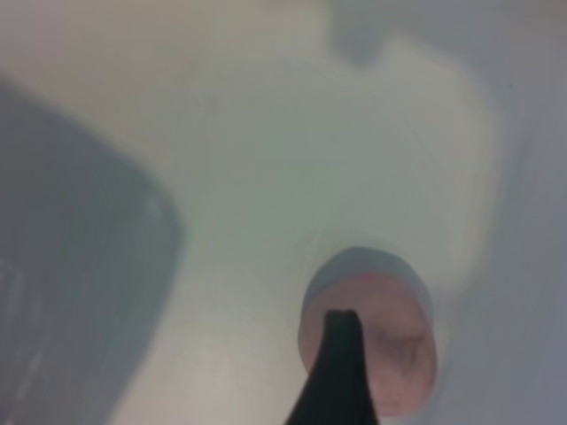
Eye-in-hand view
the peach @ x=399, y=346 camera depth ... 22 cm
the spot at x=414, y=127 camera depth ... 24 cm
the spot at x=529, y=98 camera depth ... 24 cm
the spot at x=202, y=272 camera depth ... 24 cm
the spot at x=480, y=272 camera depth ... 24 cm
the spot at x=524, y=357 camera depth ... 24 cm
